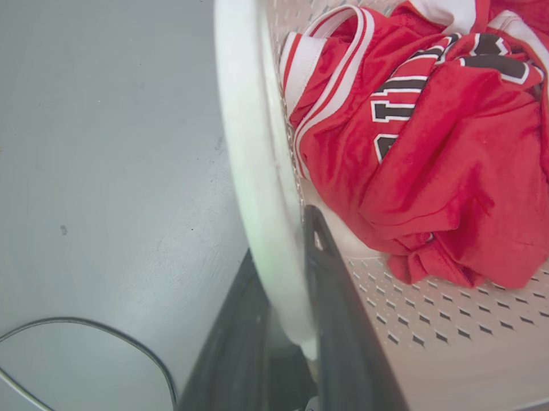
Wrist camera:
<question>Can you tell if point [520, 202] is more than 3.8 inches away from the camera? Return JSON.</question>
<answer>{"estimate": true}</answer>
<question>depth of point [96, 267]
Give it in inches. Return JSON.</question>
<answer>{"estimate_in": 10.8}</answer>
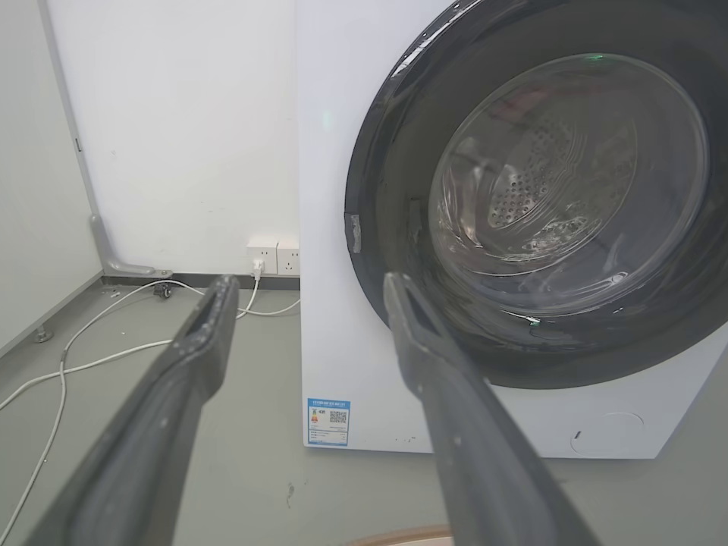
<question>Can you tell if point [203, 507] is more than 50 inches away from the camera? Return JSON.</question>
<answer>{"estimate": false}</answer>
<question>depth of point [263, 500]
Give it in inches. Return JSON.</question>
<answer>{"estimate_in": 23.6}</answer>
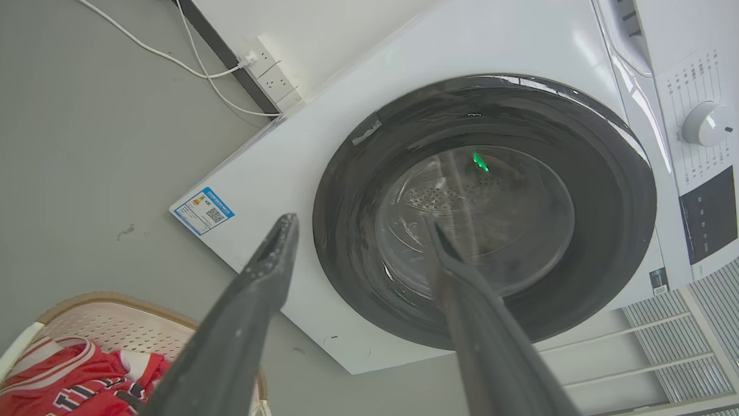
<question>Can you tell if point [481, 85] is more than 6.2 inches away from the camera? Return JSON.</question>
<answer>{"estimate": true}</answer>
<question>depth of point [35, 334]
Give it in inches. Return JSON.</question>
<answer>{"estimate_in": 10.2}</answer>
